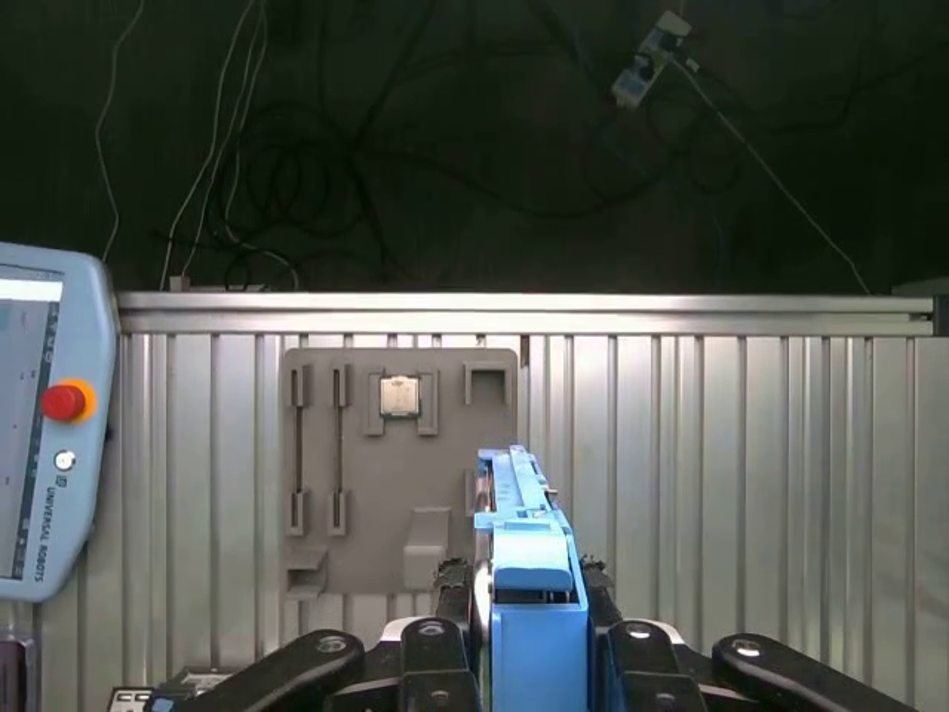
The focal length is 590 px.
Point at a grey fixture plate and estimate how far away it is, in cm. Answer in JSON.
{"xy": [401, 473], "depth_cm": 51.9}
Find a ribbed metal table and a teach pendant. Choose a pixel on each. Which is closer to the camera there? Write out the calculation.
Ribbed metal table: at (740, 473), depth ≈ 53.5 cm
Teach pendant: at (43, 430), depth ≈ 48.5 cm
Compare the depths: 48.5 < 53.5
Closer: teach pendant
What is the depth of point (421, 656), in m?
0.10
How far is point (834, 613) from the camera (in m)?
0.54
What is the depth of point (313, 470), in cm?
51.7
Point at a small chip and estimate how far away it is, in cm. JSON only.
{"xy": [398, 395], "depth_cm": 50.7}
